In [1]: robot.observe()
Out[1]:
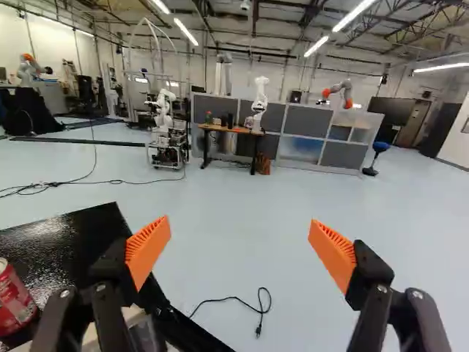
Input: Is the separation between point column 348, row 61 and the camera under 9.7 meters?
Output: yes
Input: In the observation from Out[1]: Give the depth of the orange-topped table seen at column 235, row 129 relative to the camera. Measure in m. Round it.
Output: ~2.9 meters
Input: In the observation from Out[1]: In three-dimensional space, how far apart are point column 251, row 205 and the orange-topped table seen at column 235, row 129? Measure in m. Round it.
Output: ~1.4 meters
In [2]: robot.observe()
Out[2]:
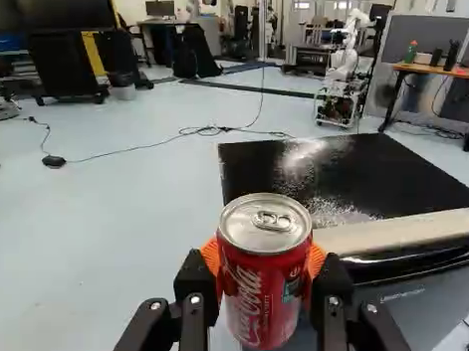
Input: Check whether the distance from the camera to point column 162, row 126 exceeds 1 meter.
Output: yes
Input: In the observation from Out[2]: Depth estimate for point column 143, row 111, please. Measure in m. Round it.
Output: ~3.6 meters
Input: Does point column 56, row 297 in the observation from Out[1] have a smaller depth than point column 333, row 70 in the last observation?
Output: yes
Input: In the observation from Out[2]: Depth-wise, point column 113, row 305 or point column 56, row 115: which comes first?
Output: point column 113, row 305
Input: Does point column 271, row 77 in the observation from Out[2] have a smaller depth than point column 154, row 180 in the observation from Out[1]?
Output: no
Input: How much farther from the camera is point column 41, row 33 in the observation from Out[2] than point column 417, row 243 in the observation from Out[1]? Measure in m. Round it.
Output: 1.6 meters
